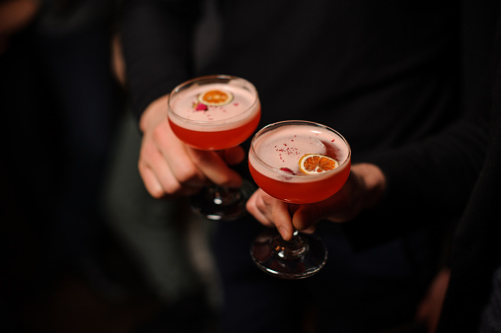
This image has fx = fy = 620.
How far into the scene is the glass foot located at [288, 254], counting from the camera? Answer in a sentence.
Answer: I'd say 623 millimetres.
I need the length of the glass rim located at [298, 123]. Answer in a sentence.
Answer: I'd say 95 millimetres.
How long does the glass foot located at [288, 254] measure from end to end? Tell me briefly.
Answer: About 77 millimetres, I think.
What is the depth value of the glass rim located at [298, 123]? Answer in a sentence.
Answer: The depth is 601 millimetres.
